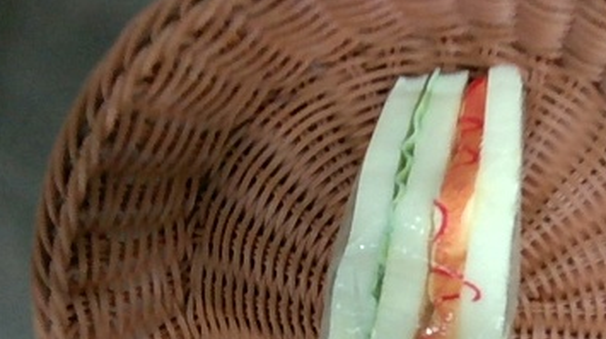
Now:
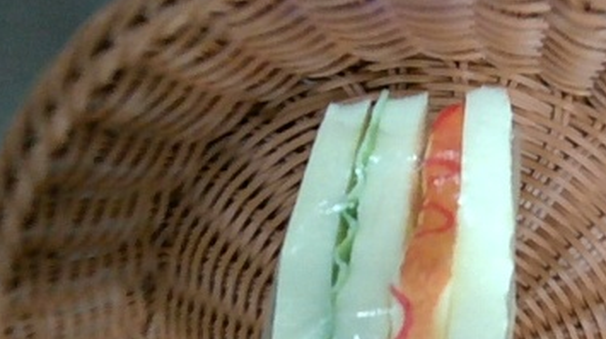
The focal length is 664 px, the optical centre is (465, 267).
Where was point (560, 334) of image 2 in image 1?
[555, 270]
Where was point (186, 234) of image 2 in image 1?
[216, 214]
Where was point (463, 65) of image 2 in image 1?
[449, 41]
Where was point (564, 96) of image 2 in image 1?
[538, 59]
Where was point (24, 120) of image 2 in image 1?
[79, 113]
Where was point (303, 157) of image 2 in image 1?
[315, 134]
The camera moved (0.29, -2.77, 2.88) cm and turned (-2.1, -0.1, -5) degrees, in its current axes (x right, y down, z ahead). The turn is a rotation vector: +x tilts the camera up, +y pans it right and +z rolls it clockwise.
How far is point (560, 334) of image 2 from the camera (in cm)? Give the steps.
Match in image 1: (555, 270)
Lens distortion: small
With the camera's turn undone = (555, 270) rotated by (2.1, 0.1, 5) degrees = (557, 254)
Parallax in y = 254 - 334 = -80 px
Pixels from centre = 254 - 267 = -13 px
Depth = (focal length × move down - pixels from centre × move ahead) / parallax = (664 × (-2.77) - (-13) × 2.88) / (-80) = (-1839.28 - (-37.44)) / (-80) = -1801.84 / (-80) = 22.5 cm
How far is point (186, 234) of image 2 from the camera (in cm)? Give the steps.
Match in image 1: (216, 214)
Lens distortion: small
With the camera's turn undone = (216, 214) rotated by (2.1, 0.1, 5) degrees = (223, 168)
Parallax in y = 168 - 234 = -66 px
Pixels from centre = 168 - 267 = -99 px
Depth = (focal length × move down - pixels from centre × move ahead) / parallax = (664 × (-2.77) - (-99) × 2.88) / (-66) = (-1839.28 - (-285.12)) / (-66) = -1554.16 / (-66) = 23.5 cm
